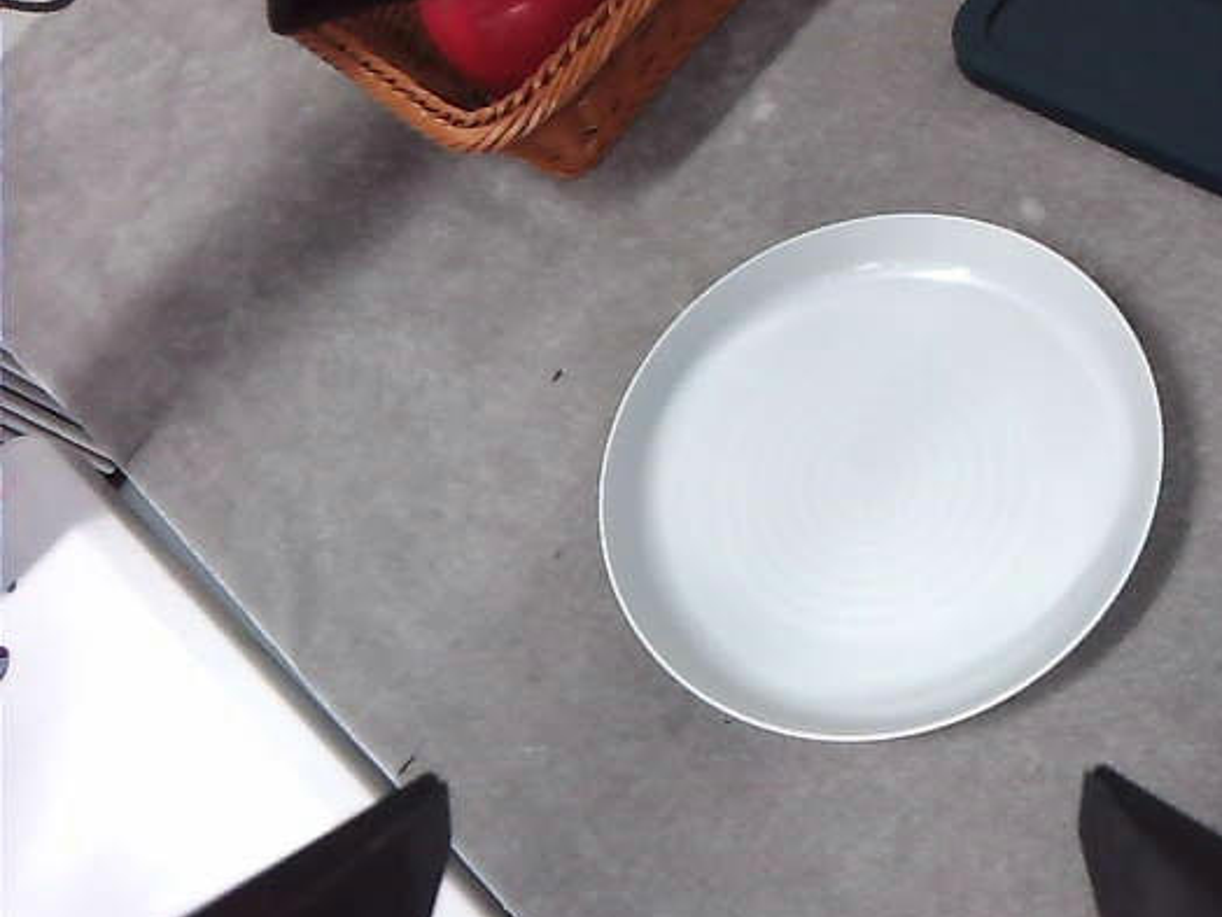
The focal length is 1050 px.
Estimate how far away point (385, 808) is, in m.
0.11
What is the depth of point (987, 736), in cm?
31.8
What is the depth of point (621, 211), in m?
0.44
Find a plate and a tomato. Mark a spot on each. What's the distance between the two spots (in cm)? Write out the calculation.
Plate: at (882, 463), depth ≈ 35.6 cm
Tomato: at (495, 40), depth ≈ 42.8 cm
Gap in the image plane ≈ 23.1 cm
Depth gap = 42.8 − 35.6 = 7.2 cm
Distance = √(gap in the image plane² + depth gap²) = √(23.1² + 7.2²) = 24.2 cm
